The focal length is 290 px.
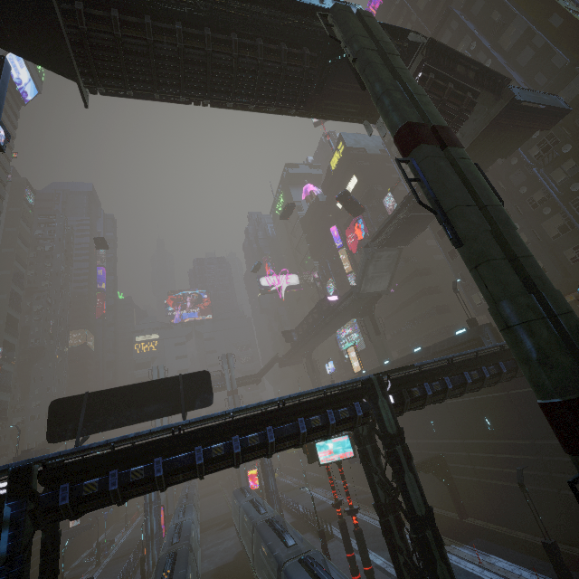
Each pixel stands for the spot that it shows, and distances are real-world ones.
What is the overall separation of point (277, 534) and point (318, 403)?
12.3m

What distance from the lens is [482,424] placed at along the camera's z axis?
22.7m

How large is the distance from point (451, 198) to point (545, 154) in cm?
2557

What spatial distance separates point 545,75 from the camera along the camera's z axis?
84.2 feet

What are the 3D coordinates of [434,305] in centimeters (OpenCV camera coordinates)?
(2034, 222, 4056)

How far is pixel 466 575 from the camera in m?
17.8

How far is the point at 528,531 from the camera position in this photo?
66.4ft

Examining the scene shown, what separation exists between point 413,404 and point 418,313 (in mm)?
31819

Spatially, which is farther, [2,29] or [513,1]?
[513,1]

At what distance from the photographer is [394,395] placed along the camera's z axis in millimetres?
13492

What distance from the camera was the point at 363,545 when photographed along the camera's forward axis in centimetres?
1794

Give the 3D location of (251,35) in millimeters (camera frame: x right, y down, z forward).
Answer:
(-1966, -12977, 14805)

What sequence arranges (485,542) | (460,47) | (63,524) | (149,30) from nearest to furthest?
(149,30)
(485,542)
(460,47)
(63,524)

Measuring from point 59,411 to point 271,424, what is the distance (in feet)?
36.0

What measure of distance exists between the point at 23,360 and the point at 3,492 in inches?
3374

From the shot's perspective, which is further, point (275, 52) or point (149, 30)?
point (275, 52)

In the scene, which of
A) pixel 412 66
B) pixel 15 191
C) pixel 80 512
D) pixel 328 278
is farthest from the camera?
pixel 15 191

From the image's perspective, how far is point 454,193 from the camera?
28.3 ft

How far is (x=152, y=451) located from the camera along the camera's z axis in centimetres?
998

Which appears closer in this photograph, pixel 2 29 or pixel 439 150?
pixel 439 150

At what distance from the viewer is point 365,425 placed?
45.2ft

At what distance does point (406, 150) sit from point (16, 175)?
10641 centimetres

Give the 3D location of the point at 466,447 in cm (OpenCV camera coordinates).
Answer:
(1467, 1310, 2402)
